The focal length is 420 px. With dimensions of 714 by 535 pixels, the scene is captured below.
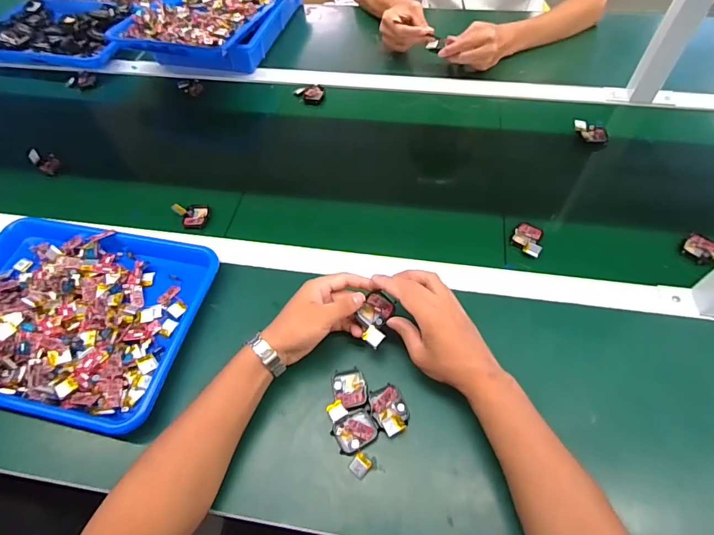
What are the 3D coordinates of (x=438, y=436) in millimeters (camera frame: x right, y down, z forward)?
(88, 183, 456)

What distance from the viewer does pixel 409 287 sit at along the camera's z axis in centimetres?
44.3

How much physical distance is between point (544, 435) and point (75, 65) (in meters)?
1.030

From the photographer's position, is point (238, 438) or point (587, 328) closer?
point (238, 438)

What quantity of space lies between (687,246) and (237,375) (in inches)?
23.82

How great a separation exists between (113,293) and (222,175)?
0.718m

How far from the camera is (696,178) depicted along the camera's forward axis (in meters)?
0.756

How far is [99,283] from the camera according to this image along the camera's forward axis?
1.801ft

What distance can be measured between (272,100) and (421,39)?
0.306m

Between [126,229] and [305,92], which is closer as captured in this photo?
[126,229]

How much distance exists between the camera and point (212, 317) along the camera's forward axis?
0.549 metres

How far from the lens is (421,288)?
1.473ft

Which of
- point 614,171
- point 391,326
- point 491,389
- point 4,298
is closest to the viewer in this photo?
point 491,389

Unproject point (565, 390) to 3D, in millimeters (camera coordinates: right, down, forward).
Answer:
(236, 140, 479)

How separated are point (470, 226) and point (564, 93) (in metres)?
0.292

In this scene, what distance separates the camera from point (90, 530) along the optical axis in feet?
1.204

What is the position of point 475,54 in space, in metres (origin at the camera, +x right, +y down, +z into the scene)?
(0.217, -0.389, 0.771)

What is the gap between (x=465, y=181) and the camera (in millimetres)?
1249

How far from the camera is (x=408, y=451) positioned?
0.452 metres

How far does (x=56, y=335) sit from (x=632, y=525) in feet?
2.135

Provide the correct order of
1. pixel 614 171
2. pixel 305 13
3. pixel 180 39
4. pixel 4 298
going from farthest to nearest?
pixel 305 13 > pixel 614 171 > pixel 180 39 > pixel 4 298

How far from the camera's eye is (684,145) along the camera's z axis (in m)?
0.751

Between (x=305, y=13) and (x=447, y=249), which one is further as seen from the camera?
(x=305, y=13)
